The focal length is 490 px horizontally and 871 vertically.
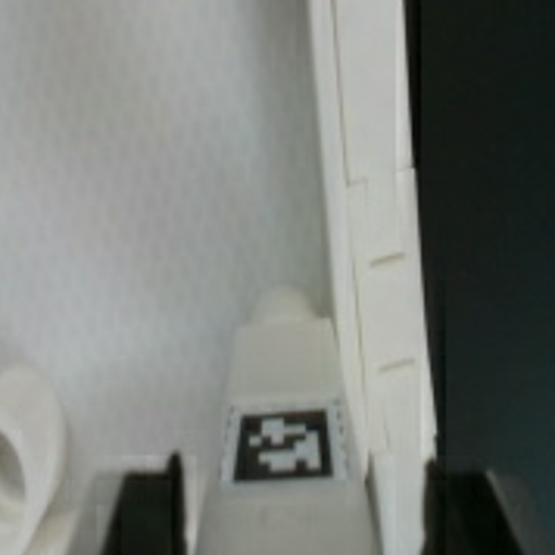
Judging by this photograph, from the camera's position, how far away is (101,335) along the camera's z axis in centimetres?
18.7

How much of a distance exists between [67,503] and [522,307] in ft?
0.592

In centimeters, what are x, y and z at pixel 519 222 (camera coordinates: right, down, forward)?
(9.1, -1.2, 18.5)

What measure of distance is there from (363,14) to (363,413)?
73 millimetres

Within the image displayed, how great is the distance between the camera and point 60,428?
0.186 metres

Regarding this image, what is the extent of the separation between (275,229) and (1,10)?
0.107m

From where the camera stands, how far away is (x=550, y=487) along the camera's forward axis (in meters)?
0.198

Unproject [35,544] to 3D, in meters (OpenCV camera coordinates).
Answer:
(-0.086, 0.053, 0.178)

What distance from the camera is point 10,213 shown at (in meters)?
0.182

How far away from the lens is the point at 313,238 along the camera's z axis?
0.183 m

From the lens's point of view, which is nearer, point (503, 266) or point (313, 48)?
point (313, 48)

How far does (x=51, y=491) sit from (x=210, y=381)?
0.198 feet

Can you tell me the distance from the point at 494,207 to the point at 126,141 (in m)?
0.137

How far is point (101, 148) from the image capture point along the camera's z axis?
0.179 m

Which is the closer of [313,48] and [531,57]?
[313,48]

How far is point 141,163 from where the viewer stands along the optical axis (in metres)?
0.180

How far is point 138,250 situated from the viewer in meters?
0.184

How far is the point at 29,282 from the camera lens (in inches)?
7.27

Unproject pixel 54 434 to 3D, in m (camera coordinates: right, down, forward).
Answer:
(-0.081, 0.032, 0.181)

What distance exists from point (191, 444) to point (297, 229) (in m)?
0.063

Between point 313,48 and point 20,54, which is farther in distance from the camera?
point 20,54
